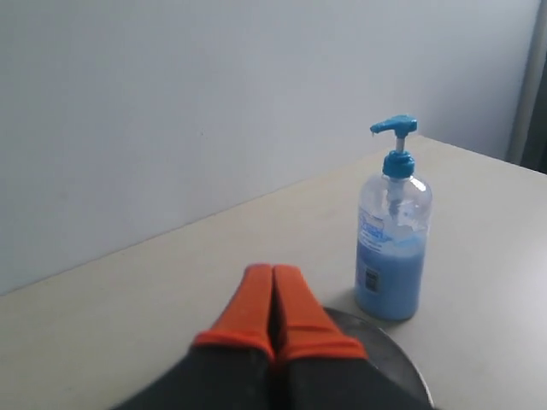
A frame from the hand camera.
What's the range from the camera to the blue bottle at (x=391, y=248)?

19.6 inches

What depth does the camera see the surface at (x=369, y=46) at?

34.1 inches

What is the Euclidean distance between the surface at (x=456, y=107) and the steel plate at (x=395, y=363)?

34.4 inches

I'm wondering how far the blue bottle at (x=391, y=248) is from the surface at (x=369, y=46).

20.5 inches

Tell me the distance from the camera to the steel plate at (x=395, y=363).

19.0 inches

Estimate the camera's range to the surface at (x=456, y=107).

45.5 inches

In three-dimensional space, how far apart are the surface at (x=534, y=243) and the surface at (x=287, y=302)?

28.3 inches

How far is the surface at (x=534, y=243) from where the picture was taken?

26.7 inches

